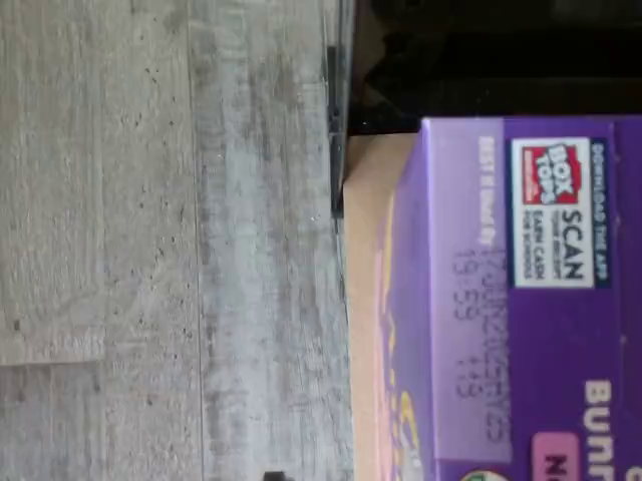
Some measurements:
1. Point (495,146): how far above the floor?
About 0.276 meters
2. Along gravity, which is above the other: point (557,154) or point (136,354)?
Point (557,154)
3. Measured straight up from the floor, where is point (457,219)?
About 0.275 meters
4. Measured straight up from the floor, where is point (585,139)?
About 0.277 meters
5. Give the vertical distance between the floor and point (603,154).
About 0.277 meters
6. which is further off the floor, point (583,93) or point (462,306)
Point (462,306)
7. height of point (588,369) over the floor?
About 0.277 meters
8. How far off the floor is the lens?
About 0.375 meters
